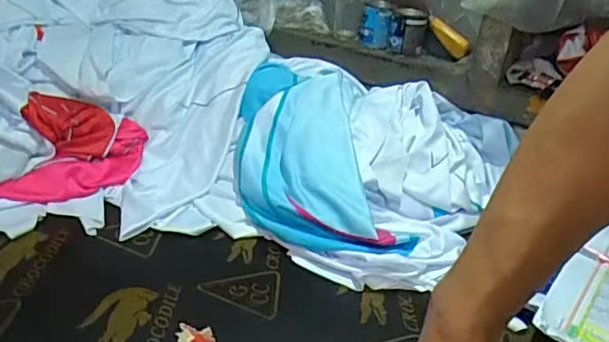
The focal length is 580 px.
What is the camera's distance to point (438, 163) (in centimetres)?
76.8

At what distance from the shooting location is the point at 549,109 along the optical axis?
0.377m

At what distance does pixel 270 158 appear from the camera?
0.742m

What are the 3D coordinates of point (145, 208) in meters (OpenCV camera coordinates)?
(-0.193, 0.045, 0.703)

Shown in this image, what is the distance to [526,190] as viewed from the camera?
14.26 inches

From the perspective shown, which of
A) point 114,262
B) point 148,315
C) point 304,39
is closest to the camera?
point 148,315

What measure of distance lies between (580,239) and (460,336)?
0.328 ft

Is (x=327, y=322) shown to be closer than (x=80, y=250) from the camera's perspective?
Yes

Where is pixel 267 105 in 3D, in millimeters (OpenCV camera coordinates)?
(-51, -91, 808)

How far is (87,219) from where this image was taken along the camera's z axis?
687mm

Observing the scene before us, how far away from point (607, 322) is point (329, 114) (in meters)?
0.402

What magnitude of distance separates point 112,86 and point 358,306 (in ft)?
1.525

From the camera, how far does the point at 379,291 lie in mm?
627

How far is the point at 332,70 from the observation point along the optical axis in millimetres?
865

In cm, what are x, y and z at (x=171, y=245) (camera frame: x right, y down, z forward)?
(-15.5, 8.6, 67.4)

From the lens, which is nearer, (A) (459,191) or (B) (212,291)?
(B) (212,291)

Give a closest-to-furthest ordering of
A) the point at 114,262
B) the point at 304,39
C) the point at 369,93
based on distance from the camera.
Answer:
the point at 114,262 < the point at 369,93 < the point at 304,39

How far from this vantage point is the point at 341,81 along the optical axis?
84.1 cm

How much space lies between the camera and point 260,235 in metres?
0.700

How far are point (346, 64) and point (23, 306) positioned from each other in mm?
550

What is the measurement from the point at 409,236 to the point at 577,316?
19.1cm

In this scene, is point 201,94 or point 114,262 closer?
point 114,262

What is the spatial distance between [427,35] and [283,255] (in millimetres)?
411
